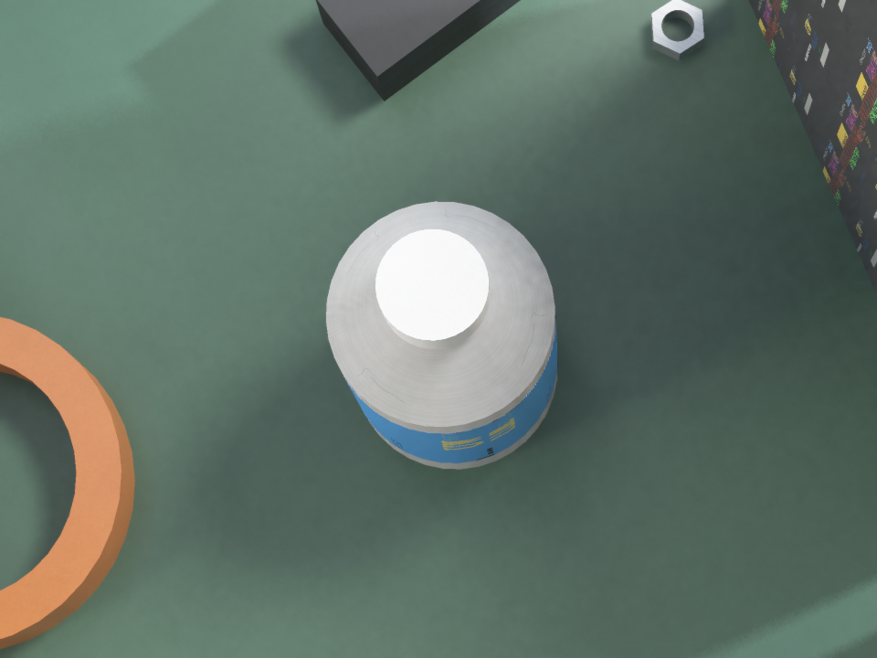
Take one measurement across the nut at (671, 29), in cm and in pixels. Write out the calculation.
Actual span ≈ 1.6 cm
Opposite edges: (651, 31), (702, 28)
Span in pixels = √((702 − 651)² + (31 − 28)²) = 51 px
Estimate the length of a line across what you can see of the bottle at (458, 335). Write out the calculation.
Actual span ≈ 6.3 cm
Opposite edges: (328, 335), (555, 335)
Span in pixels = 555 − 328 = 227 px
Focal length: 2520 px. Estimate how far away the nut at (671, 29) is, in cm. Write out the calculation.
Depth = focal length × actual span / span in pixels = 2520 × 1.6 / 51 = 79.1 cm
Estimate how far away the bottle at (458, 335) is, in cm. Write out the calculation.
Depth = focal length × actual span / span in pixels = 2520 × 6.3 / 227 = 69.9 cm
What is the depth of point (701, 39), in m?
0.803
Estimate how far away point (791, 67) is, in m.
0.786
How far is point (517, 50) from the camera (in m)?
0.815
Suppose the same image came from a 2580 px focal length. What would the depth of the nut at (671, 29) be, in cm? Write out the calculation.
Depth = focal length × actual span / span in pixels = 2580 × 1.6 / 51 = 80.9 cm
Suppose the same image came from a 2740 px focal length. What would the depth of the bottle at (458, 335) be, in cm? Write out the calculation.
Depth = focal length × actual span / span in pixels = 2740 × 6.3 / 227 = 76.0 cm
